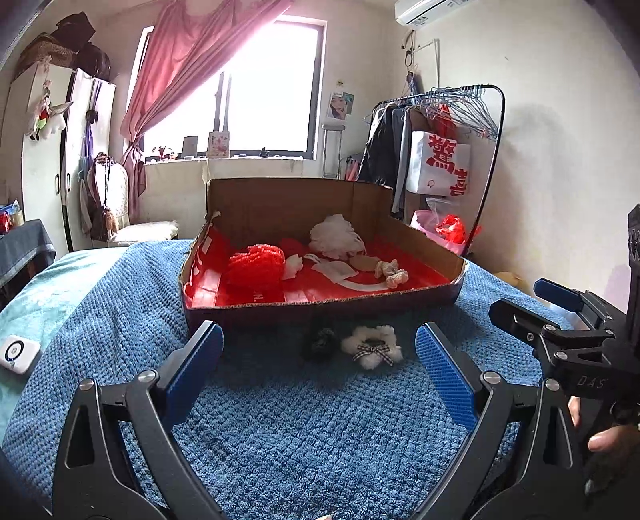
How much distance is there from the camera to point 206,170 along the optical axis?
1746 millimetres

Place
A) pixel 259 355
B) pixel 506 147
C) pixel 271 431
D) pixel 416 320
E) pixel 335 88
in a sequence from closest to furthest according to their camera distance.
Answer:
pixel 271 431 < pixel 259 355 < pixel 416 320 < pixel 506 147 < pixel 335 88

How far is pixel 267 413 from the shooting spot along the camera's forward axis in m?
0.159

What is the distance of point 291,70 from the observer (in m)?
1.705

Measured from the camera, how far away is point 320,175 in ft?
6.524

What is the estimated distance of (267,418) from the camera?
6.14 inches

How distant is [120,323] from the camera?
0.209 m

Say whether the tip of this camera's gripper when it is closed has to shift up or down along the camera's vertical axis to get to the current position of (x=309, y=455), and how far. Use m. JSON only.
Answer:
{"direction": "down", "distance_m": 0.100}

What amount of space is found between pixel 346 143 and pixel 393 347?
6.541 ft

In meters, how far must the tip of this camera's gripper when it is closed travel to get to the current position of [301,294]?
0.199

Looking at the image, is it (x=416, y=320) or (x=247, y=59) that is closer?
(x=416, y=320)

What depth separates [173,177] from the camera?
5.582ft

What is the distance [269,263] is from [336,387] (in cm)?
17.0

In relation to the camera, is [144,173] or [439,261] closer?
[439,261]

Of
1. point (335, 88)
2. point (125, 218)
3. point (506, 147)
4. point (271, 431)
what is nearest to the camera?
point (271, 431)

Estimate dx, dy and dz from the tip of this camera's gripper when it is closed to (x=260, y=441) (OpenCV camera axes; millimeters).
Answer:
(-40, 95, 3)

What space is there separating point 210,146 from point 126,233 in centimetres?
96.3

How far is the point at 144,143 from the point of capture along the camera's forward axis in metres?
1.608

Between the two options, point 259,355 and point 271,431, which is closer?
point 271,431

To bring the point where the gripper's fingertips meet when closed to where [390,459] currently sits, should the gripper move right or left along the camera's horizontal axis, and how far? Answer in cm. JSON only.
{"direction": "right", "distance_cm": 5.0}

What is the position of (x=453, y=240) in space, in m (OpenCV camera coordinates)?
(0.562, -0.065, 0.920)

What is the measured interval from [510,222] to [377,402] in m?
1.186

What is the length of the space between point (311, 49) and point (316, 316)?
92.88 inches

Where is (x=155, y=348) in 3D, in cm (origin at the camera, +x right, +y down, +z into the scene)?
(-16.4, 9.4, 19.7)

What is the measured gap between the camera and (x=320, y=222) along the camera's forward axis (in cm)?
49.1

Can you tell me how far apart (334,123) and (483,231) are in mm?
1440

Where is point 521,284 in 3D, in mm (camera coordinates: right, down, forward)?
(940, 132, 852)
